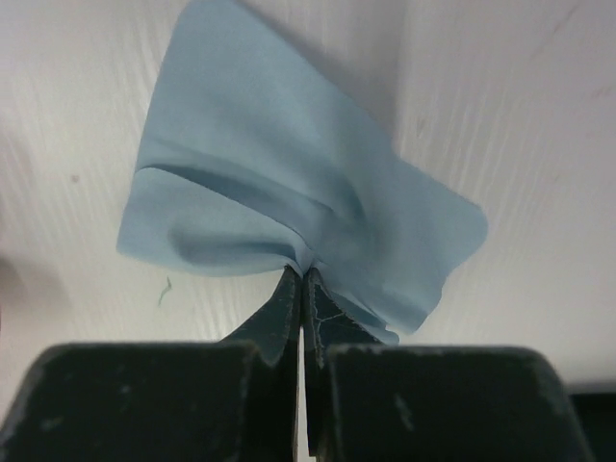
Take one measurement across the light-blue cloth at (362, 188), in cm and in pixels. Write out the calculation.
Real size ≈ 12.8 cm
Endpoints: (148, 117), (486, 230)
Size in the image = √((486 - 148)² + (230 - 117)²) = 356 px
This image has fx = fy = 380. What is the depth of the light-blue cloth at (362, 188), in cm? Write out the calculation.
Depth = focal length · real size / size in the image = 380 · 12.8 / 356 = 13.7 cm
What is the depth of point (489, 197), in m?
0.135
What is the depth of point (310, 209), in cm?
13.7
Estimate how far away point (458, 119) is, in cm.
12.1
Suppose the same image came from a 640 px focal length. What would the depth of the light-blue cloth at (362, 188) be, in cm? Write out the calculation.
Depth = focal length · real size / size in the image = 640 · 12.8 / 356 = 23.0 cm
